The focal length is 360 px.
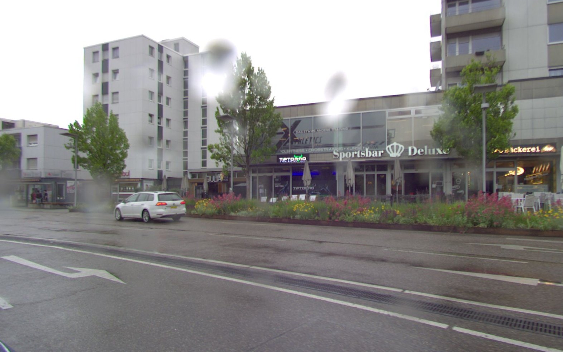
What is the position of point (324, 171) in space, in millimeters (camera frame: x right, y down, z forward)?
(4202, -424, 34747)

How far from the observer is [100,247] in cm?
976

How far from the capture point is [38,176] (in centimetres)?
4378

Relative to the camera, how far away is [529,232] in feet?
33.1

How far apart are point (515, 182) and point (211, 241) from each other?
26.7m

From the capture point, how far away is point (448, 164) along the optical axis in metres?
24.0

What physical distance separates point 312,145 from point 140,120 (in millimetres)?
25697

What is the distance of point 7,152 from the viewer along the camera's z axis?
129 ft

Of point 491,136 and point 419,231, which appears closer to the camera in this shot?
point 419,231

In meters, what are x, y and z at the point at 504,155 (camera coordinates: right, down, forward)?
(13.79, -1.23, 21.45)

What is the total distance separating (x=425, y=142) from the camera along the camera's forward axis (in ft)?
80.2

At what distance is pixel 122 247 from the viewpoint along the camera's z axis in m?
9.65

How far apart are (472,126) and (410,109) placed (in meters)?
6.41

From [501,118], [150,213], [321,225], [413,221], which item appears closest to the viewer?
[413,221]

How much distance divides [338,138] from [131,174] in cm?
2865

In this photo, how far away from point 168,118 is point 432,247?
4475 cm

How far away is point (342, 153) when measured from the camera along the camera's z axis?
2595 centimetres

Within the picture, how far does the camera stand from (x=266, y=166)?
97.6ft

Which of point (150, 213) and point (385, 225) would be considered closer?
point (385, 225)

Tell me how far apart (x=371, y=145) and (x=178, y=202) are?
15196mm

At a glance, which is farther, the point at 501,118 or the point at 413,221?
the point at 501,118

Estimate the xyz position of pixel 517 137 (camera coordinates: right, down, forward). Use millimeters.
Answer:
(14594, -2289, 21446)

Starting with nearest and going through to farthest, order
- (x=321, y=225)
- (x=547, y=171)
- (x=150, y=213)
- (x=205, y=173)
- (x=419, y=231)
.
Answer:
1. (x=419, y=231)
2. (x=321, y=225)
3. (x=150, y=213)
4. (x=547, y=171)
5. (x=205, y=173)
